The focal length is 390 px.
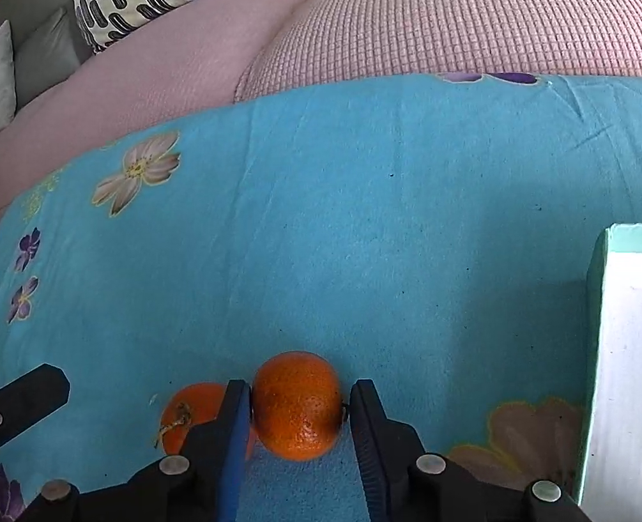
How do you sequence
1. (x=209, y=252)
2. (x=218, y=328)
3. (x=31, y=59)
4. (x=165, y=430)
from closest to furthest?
1. (x=165, y=430)
2. (x=218, y=328)
3. (x=209, y=252)
4. (x=31, y=59)

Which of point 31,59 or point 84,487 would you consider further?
point 31,59

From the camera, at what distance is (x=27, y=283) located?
254mm

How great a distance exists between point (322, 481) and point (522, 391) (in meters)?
0.072

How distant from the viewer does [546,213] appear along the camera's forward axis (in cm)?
13.7

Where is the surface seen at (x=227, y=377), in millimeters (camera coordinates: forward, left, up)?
(150, 38, -47)

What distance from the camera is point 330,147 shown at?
198 mm

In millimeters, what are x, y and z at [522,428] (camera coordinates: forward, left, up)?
(103, -65, -51)

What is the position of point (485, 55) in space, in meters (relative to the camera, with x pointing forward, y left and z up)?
(0.226, -0.114, 0.143)

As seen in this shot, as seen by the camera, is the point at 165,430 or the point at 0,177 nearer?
the point at 165,430

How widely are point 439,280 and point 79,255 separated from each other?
0.777 ft

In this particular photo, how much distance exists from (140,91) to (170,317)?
35.4 centimetres

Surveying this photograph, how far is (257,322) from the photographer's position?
15.9cm

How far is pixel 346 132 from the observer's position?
0.658 feet

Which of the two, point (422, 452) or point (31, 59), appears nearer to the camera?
point (422, 452)

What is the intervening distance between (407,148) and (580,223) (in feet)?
0.286

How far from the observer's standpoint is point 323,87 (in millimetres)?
235

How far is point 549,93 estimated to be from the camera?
0.168 metres

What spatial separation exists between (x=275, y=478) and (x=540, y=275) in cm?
12.0

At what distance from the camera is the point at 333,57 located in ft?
0.929

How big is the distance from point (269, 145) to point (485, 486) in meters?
0.198

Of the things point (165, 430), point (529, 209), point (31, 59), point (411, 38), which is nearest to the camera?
point (165, 430)

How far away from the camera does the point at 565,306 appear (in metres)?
0.118
